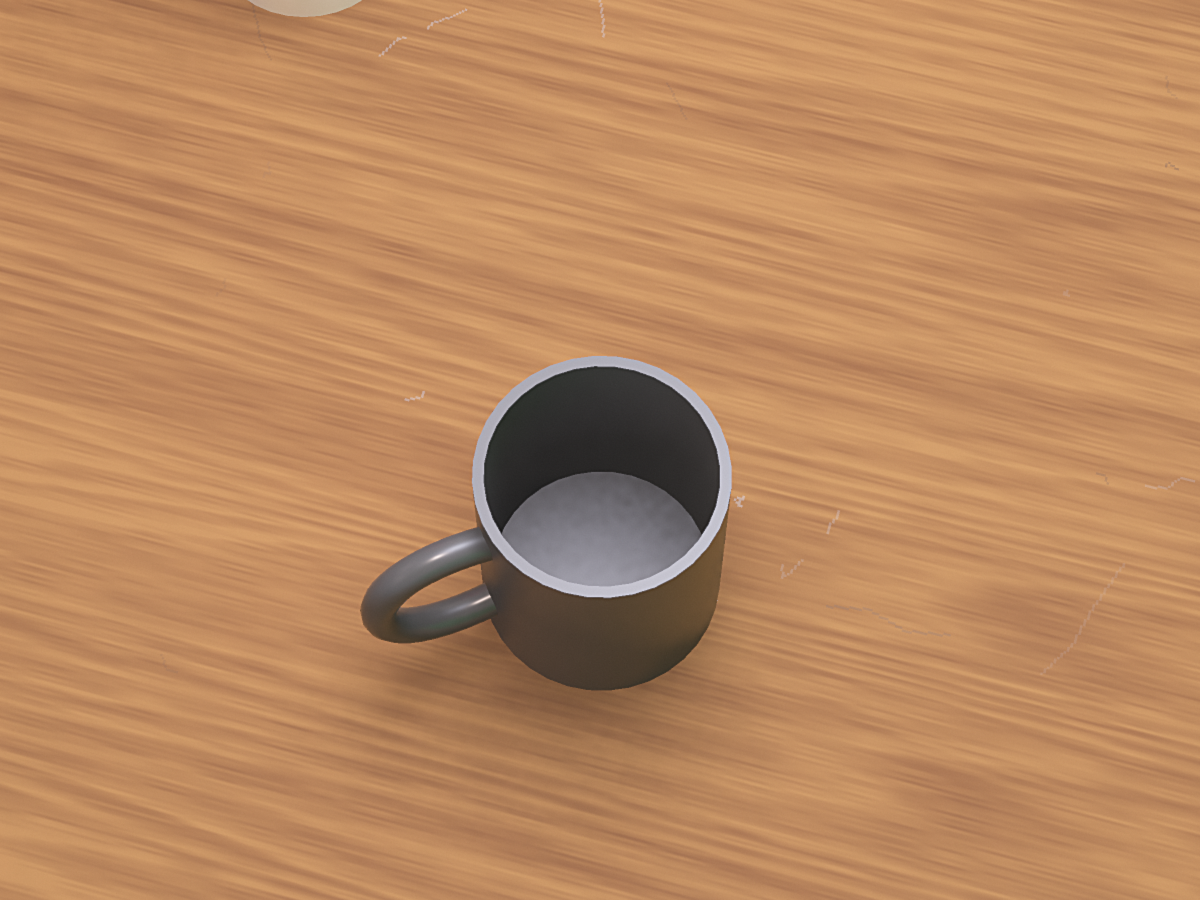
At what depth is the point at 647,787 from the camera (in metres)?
0.830

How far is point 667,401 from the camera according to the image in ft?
2.619

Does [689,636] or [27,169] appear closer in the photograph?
[689,636]

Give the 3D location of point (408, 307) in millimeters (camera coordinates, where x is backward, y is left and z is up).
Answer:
(-885, 57, 43)

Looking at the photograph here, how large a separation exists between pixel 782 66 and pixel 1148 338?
0.464 ft

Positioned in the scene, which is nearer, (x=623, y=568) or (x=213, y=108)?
(x=623, y=568)

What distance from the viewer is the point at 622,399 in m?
0.810

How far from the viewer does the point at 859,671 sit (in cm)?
84.3

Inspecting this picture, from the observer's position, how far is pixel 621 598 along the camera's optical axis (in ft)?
2.519

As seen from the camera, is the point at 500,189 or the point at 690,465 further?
the point at 500,189

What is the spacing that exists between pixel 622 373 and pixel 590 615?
0.066 metres

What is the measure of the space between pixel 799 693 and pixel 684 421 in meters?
0.093

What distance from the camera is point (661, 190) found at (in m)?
0.900

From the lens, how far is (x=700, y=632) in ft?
2.752

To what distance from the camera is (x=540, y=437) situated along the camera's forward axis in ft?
2.702

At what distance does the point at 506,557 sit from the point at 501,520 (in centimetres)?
7.6

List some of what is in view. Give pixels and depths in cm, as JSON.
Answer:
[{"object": "mug", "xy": [582, 515], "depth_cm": 85.6}]

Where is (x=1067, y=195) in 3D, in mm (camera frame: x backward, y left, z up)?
(-900, -142, 78)
